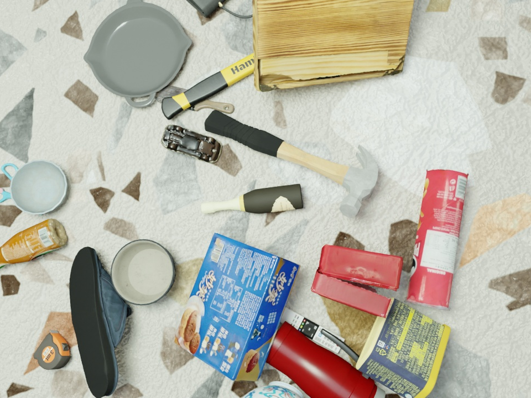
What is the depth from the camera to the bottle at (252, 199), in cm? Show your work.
Edges: (201, 209), (303, 197)
Real size across the view ≈ 18.5 cm
Size in the image = sqrt((303 - 201)^2 + (209 - 197)^2) = 103 px
Focal length ≈ 510 px
Distance from the camera = focal length * real size / size in the image = 510 * 18.5 / 103 = 91.6 cm
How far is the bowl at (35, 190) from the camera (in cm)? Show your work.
Edges: (10, 187), (68, 187)
Real size across the view ≈ 11.0 cm
Size in the image = 68 - 10 = 58 px
Distance from the camera = focal length * real size / size in the image = 510 * 11.0 / 58 = 96.7 cm
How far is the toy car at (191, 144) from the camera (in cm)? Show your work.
Edges: (163, 134), (220, 153)
Real size across the view ≈ 11.4 cm
Size in the image = sqrt((220 - 163)^2 + (153 - 134)^2) = 60 px
Distance from the camera = focal length * real size / size in the image = 510 * 11.4 / 60 = 96.9 cm
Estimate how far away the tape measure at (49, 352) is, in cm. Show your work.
Edges: (64, 337), (41, 367)
Real size across the view ≈ 6.9 cm
Size in the image = sqrt((64 - 41)^2 + (367 - 337)^2) = 38 px
Distance from the camera = focal length * real size / size in the image = 510 * 6.9 / 38 = 92.6 cm
